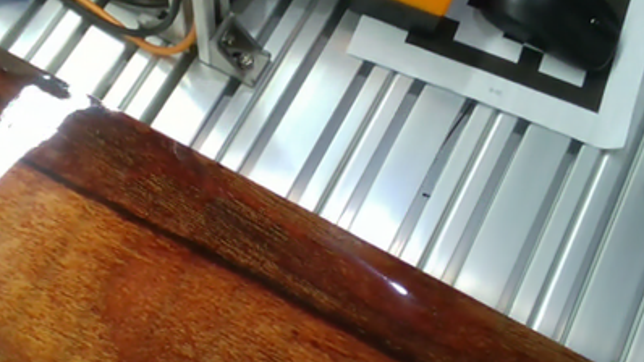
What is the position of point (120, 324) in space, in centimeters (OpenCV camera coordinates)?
(-13.0, 9.3, 46.4)

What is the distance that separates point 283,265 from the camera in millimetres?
489

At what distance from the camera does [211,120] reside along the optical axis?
52.3 centimetres

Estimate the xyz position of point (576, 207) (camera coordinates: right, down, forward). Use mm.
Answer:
(178, 19, 529)

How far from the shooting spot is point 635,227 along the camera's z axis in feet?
1.731

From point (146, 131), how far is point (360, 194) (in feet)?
0.517

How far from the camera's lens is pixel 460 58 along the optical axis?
22.00 inches

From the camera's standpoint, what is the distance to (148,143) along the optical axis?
0.509 meters

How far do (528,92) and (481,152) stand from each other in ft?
0.200

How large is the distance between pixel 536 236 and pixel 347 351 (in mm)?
156

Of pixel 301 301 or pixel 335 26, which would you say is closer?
pixel 301 301

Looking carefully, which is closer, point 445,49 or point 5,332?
point 5,332

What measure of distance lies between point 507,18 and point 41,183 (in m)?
0.356

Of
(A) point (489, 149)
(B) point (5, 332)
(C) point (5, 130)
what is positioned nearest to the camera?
(B) point (5, 332)

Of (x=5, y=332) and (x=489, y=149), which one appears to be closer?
(x=5, y=332)

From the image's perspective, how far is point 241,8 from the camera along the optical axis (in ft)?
1.830

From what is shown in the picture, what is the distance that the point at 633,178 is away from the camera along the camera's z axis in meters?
0.541

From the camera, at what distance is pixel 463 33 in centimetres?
56.6

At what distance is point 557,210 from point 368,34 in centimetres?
18.8

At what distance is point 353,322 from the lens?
0.480m

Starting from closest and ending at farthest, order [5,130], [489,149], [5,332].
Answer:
[5,332] < [5,130] < [489,149]

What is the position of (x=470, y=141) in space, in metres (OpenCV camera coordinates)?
(0.106, -0.028, 0.538)

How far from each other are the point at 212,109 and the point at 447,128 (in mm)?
171
